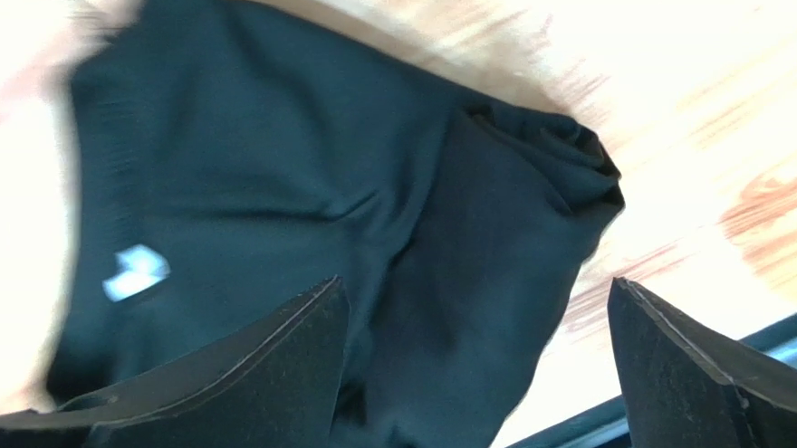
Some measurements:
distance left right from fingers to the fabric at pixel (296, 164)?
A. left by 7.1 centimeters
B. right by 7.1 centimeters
A. left by 7.1 centimeters
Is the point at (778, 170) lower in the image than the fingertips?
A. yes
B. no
B. no
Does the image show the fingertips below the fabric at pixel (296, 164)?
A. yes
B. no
A. yes
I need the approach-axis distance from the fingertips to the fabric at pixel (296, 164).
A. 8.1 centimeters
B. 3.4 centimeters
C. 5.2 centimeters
A. 8.1 centimeters
